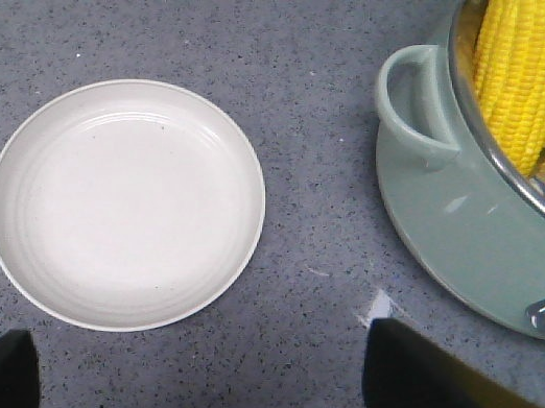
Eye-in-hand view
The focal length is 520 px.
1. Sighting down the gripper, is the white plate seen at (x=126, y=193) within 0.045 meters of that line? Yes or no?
No
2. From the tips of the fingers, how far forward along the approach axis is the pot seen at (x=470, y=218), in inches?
6.6 inches
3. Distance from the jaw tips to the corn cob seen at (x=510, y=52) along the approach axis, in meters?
0.201 meters
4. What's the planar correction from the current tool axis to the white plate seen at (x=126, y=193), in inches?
Left 2.0 inches and down 1.8 inches
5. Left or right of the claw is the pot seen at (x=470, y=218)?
Right
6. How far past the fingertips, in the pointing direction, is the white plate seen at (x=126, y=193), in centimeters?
26.8 centimeters
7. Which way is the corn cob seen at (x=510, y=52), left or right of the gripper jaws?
Right
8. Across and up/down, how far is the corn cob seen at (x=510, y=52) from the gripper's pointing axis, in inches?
Right 6.9 inches and up 2.2 inches
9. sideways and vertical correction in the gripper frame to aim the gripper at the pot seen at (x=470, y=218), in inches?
Right 6.0 inches and down 1.2 inches
